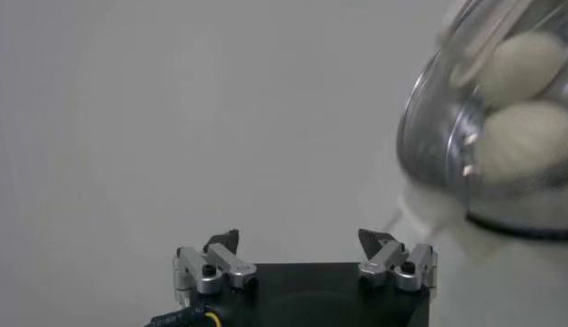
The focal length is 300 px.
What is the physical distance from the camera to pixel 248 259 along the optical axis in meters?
0.687

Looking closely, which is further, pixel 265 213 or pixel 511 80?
pixel 265 213

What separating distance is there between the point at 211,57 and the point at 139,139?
0.227m

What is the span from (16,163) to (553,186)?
857mm

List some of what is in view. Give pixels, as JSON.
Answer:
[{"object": "steamer", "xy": [500, 131]}]

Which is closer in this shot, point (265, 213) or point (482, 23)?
point (482, 23)

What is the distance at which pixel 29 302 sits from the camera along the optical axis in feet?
2.401

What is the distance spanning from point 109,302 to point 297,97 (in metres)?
0.669

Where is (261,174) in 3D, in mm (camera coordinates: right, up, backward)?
(-49, -24, -636)

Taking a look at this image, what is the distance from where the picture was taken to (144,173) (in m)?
0.640

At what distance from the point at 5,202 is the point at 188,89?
487 millimetres

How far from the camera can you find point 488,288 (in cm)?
39.4

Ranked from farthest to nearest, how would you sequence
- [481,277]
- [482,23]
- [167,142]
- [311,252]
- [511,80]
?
1. [311,252]
2. [167,142]
3. [481,277]
4. [482,23]
5. [511,80]

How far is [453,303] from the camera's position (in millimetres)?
430

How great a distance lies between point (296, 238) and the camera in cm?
67.1

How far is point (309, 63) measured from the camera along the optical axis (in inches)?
22.78

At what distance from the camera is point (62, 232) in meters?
0.678

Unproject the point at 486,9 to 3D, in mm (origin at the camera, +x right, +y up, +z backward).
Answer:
(233, 177, -343)
